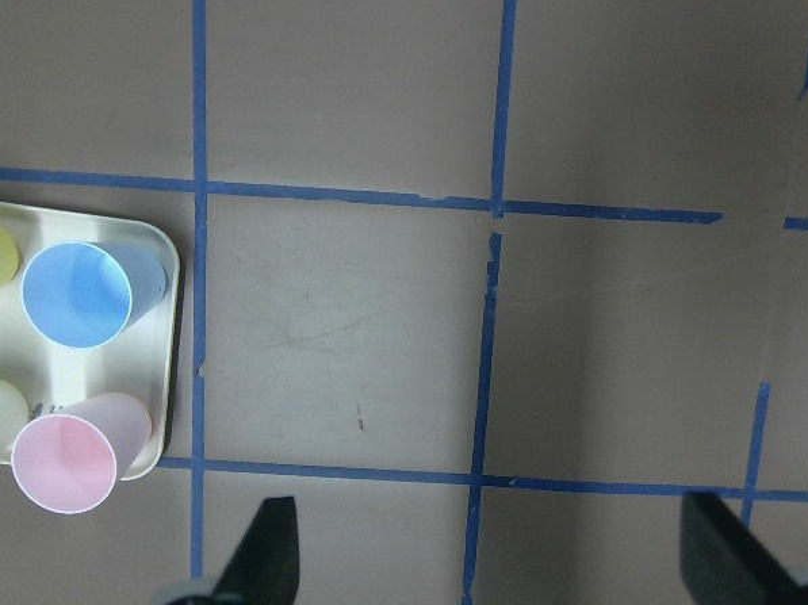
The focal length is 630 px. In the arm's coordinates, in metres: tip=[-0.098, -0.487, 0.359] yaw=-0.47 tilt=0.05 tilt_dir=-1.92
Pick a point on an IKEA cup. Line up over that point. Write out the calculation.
IKEA cup: at (73, 452)
Where the gripper would land: (449, 284)
Error right in the picture ≈ -0.283 m
Error up in the picture ≈ -0.112 m
Picture right, in the arm's axes = (cos(yaw), sin(yaw)) = (cos(-0.47), sin(-0.47)) = (0.892, -0.453)
Picture up, in the arm's axes = (-sin(yaw), cos(yaw)) = (0.453, 0.892)
Move = error right * picture right + error up * picture up = -0.283 * (0.892, -0.453) + (-0.112) * (0.453, 0.892) = (-0.303, 0.028) m
New position = tip + move = (-0.098, -0.487) + (-0.303, 0.028) = (-0.401, -0.459) m
Length of the move = sqrt((-0.303)^2 + 0.028^2) = 0.304 m
Lined up before moving (within 0.02 m)? 0.304 >= 0.02, so no
